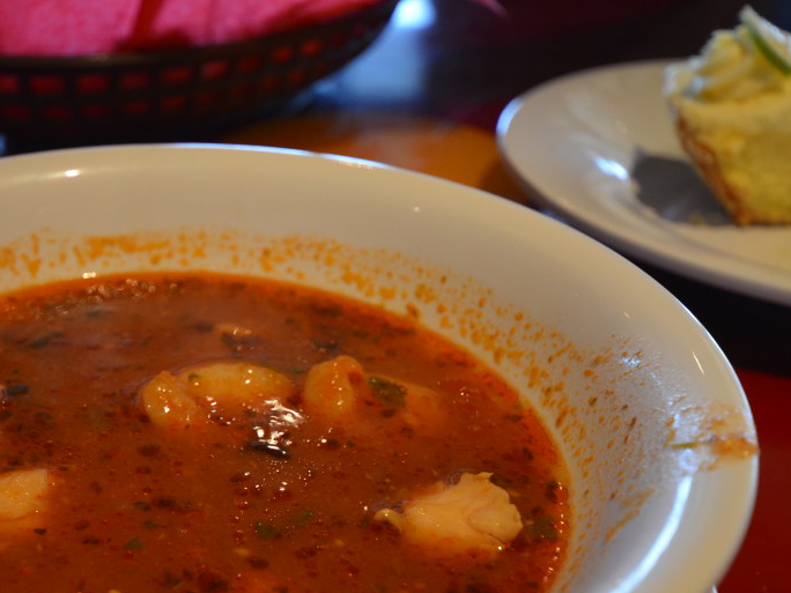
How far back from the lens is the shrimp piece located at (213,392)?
24.4 cm
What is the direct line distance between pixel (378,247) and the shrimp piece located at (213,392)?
5.0 cm
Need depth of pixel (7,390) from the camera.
24.7 cm
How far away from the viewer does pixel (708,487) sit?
18.5 cm
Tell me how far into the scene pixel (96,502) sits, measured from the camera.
22.1 cm
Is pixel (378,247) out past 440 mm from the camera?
No
